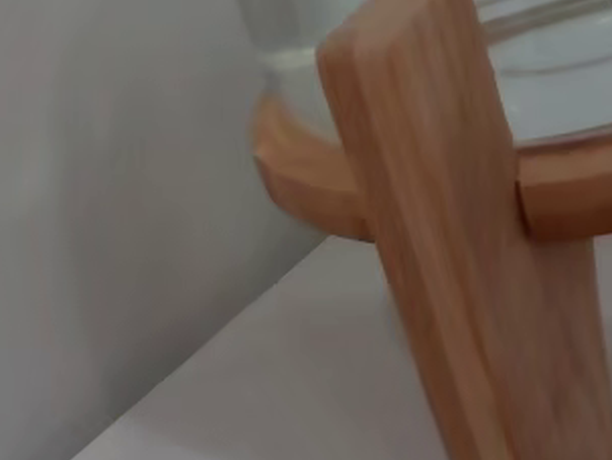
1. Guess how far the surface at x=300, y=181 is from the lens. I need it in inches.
That's 10.3 inches.
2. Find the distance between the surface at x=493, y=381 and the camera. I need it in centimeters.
It's roughly 21.8 centimeters from the lens.
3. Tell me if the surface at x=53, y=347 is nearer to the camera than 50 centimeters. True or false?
True.
